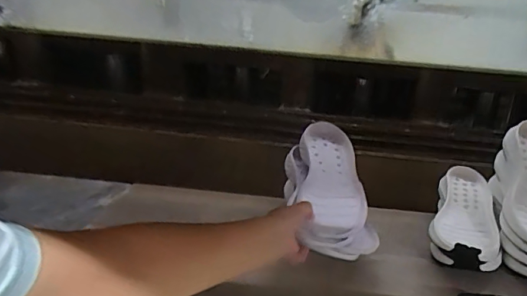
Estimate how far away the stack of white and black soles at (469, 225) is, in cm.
76.6
